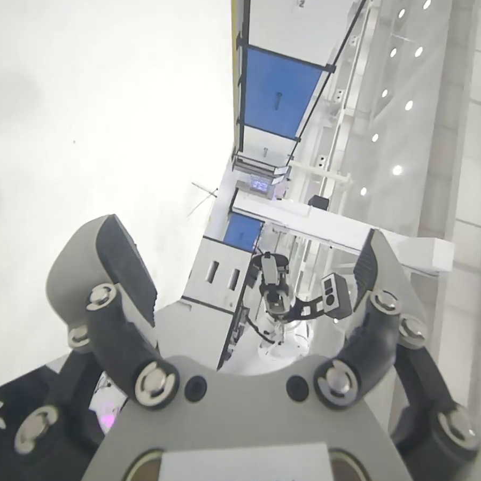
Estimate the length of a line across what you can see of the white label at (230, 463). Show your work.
Actual size ≈ 3.6 cm
Edges: (161, 463), (329, 463)
Apparent size = 329 - 161 = 168 px
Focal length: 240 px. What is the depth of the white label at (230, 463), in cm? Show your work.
Distance from the camera = focal length * actual size / apparent size = 240 * 3.6 / 168 = 5.1 cm
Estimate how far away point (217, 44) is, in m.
0.426
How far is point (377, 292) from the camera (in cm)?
8.6
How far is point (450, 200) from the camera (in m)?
4.053
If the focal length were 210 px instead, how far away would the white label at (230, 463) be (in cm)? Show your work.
Distance from the camera = focal length * actual size / apparent size = 210 * 3.6 / 168 = 4.5 cm
